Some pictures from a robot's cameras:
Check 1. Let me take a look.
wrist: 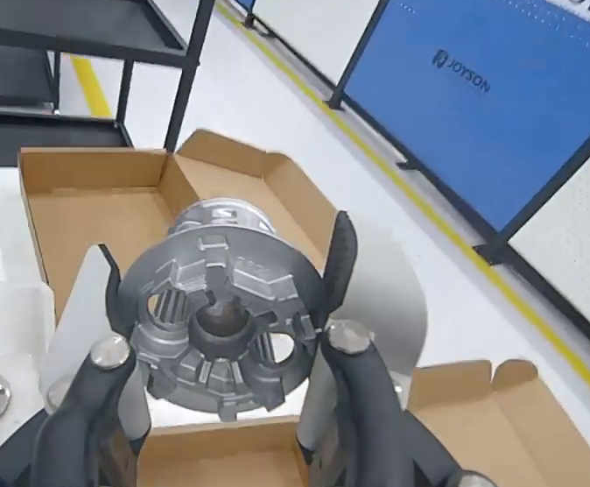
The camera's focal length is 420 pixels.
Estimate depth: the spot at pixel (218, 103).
233.6 centimeters
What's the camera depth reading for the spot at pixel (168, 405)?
40.4 centimeters
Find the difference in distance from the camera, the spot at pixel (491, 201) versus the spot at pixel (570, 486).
193.0 centimeters
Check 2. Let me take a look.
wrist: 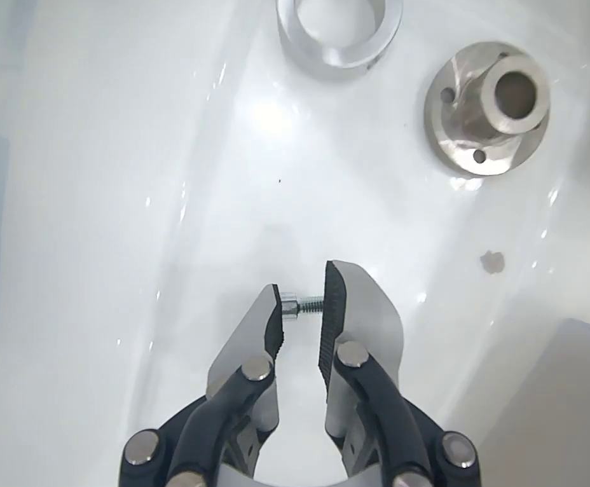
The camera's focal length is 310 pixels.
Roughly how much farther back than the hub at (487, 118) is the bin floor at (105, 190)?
3.2 centimeters
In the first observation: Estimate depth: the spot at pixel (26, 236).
47.1 centimeters
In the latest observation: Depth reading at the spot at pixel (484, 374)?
15.3 centimeters
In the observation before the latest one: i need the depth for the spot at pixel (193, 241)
11.0 centimeters
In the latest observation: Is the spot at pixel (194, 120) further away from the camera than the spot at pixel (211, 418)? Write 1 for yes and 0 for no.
1
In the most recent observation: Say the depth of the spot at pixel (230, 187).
15.4 centimeters
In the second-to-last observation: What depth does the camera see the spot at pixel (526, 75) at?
221.1 centimeters
